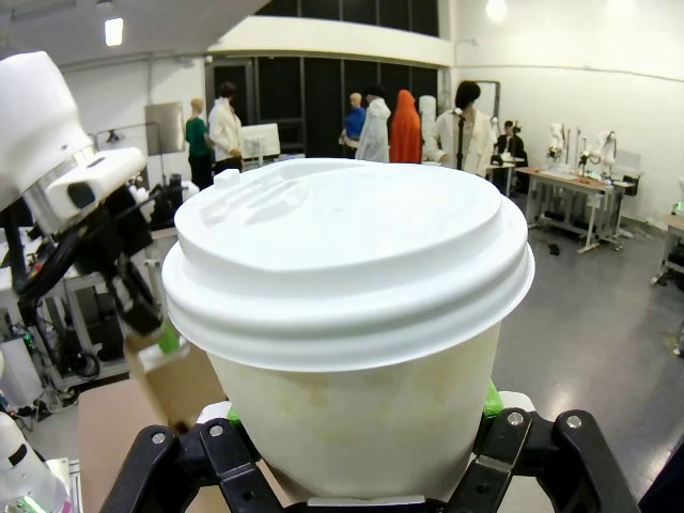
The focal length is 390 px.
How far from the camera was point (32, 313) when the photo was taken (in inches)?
63.10

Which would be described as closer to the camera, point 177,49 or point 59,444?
point 59,444

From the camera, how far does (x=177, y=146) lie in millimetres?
5893

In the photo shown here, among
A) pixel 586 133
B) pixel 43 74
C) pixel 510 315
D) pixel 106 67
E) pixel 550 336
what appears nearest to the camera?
pixel 43 74

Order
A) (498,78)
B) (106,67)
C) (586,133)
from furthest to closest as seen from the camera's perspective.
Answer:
(498,78) > (586,133) > (106,67)

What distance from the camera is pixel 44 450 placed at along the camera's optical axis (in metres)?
1.437

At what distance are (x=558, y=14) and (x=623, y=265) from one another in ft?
15.230

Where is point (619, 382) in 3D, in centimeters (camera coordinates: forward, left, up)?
(189.0, -169.9, -71.7)

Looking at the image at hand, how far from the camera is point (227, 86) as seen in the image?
13.126 feet

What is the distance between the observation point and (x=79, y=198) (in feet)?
0.872

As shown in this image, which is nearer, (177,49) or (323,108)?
(177,49)

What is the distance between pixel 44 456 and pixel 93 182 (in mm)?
2055

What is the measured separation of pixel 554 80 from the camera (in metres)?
5.567

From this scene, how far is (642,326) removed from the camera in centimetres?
239.4

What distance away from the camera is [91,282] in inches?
69.92

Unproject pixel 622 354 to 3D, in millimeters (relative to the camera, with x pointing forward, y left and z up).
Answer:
(2129, -1912, -608)

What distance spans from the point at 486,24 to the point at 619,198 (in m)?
4.560

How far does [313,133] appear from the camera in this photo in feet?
22.916

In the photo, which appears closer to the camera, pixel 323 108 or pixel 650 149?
pixel 650 149

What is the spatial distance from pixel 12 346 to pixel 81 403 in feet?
5.064

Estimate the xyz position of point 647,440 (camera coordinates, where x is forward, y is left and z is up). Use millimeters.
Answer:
(1433, -1596, -920)

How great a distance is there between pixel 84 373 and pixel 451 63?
28.124 feet

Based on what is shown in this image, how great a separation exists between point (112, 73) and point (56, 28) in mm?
2623
